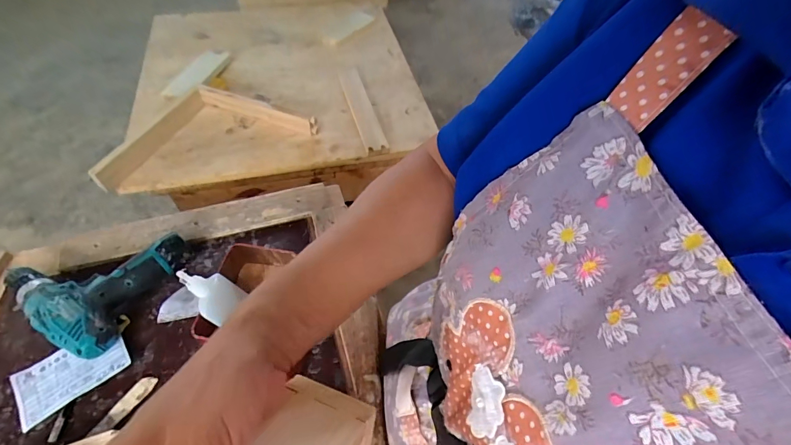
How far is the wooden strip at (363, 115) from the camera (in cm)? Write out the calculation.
Edges: (345, 68), (378, 151)
True span ≈ 20.3 cm
Apparent span = sqrt((378 - 345)^2 + (151 - 68)^2) = 89 px
Focal length ≈ 380 px
Distance = focal length * true span / apparent span = 380 * 20.3 / 89 = 86.7 cm
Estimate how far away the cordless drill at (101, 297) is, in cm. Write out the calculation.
Edges: (7, 287), (186, 247)
True span ≈ 25.2 cm
Apparent span = sqrt((186 - 7)^2 + (287 - 247)^2) = 183 px
Distance = focal length * true span / apparent span = 380 * 25.2 / 183 = 52.3 cm
